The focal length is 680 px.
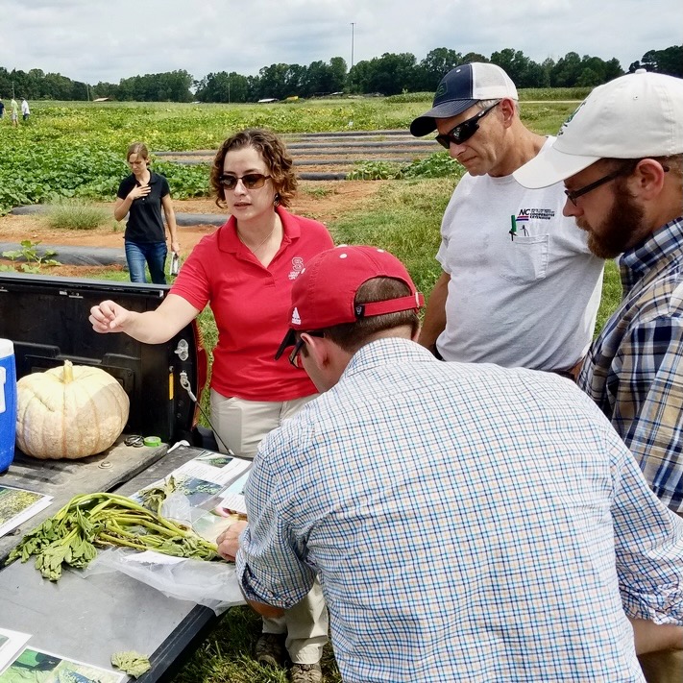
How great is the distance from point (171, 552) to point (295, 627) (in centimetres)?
82

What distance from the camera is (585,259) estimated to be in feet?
9.14

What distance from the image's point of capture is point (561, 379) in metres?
1.39

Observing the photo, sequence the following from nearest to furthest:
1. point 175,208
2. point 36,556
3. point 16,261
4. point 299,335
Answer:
point 299,335 < point 36,556 < point 16,261 < point 175,208

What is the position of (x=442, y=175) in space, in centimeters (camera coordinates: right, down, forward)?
(256, -422, 1725)

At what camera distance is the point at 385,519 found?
1.25 meters

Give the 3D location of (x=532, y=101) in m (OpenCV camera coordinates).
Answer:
(13.51, -16.97, 48.03)

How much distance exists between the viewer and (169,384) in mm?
2781

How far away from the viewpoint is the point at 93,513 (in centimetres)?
217

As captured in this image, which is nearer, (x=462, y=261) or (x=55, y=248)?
(x=462, y=261)

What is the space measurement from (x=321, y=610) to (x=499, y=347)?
4.34 ft

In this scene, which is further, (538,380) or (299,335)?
(299,335)

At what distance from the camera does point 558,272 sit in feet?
9.22

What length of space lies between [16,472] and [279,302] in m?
1.22

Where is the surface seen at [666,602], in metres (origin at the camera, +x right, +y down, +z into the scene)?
(0.72, 0.58, 1.52)

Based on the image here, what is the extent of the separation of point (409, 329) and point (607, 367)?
21.1 inches

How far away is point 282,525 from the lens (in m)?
1.39

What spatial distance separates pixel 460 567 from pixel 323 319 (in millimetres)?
618

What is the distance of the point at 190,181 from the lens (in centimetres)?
1648

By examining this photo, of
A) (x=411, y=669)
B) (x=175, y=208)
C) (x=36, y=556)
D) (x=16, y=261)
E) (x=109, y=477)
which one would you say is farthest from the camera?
(x=175, y=208)

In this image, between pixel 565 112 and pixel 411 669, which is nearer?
pixel 411 669

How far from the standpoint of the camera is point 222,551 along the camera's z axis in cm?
204

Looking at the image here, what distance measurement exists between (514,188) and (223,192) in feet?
4.29
